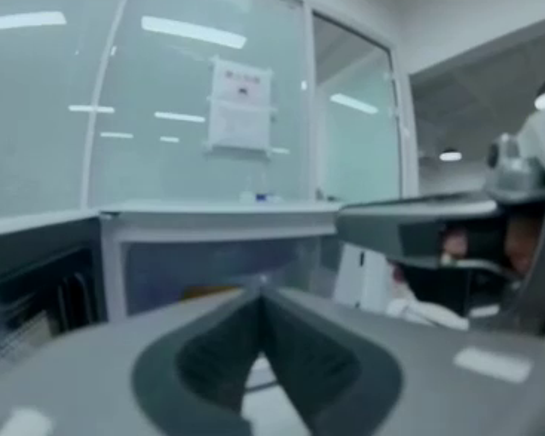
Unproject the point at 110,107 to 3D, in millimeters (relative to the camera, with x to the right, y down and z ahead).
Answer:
(-682, -446, 730)

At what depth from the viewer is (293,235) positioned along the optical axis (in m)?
0.260

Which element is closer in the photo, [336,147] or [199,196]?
[199,196]

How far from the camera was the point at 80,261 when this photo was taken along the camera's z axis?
13.6 cm

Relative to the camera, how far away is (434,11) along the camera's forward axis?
3.985ft

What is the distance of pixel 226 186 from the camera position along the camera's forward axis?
0.996 meters

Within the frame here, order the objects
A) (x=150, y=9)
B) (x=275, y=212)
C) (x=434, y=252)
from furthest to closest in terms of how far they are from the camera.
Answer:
(x=150, y=9) → (x=275, y=212) → (x=434, y=252)

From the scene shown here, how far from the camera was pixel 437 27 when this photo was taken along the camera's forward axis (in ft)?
4.049

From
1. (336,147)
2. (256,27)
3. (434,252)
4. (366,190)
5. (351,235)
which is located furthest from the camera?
(366,190)

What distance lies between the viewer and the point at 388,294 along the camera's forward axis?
30.4 centimetres

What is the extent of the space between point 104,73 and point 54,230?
1045mm

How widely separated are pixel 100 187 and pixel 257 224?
0.867m

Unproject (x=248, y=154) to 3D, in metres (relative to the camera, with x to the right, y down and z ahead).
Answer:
(-0.112, -0.298, 1.025)

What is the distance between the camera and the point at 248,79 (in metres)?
0.976

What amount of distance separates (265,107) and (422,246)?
1.091m

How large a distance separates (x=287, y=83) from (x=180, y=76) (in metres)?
0.568

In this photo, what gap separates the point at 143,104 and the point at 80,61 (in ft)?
1.233

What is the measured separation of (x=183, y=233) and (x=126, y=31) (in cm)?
114.6

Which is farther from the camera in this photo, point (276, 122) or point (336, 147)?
point (336, 147)

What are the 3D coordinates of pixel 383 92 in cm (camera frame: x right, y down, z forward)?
(92.5, -98.5, 154.5)

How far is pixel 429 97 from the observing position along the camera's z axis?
1872 millimetres

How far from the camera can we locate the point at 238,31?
0.924m

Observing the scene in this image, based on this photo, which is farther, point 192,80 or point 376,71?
point 376,71
